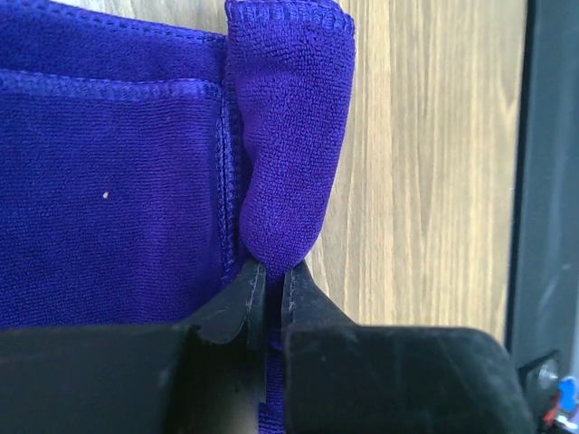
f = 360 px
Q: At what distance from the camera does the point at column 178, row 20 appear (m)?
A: I'd estimate 0.131 metres.
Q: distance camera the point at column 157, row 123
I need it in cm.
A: Around 12.3 centimetres.
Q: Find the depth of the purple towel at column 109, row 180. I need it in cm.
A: Depth: 11.9 centimetres.
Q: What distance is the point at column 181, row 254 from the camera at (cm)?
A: Maybe 13.3 centimetres.
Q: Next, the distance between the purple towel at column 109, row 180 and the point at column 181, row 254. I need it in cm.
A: Roughly 3.6 centimetres.
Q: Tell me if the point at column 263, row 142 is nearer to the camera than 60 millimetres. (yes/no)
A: No.
